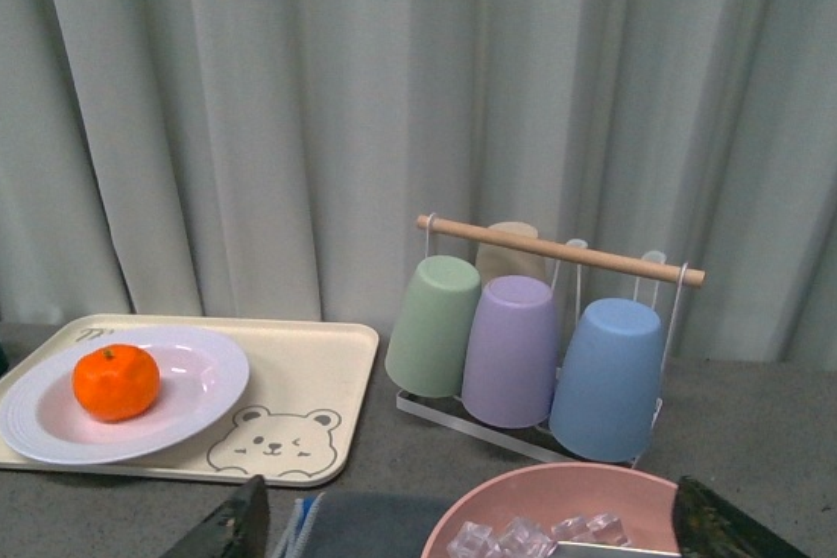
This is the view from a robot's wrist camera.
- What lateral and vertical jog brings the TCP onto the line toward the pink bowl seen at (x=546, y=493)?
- right: 7.8 cm; down: 19.8 cm
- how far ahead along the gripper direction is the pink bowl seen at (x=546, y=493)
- 21.3 cm
